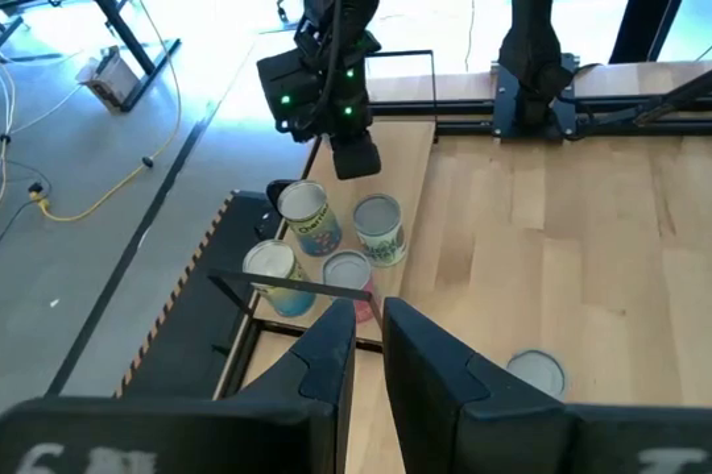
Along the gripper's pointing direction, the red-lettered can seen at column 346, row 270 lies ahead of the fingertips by 38.4 cm.
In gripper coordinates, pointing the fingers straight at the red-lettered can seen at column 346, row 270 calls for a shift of 1.3 cm to the right and 15.7 cm down.
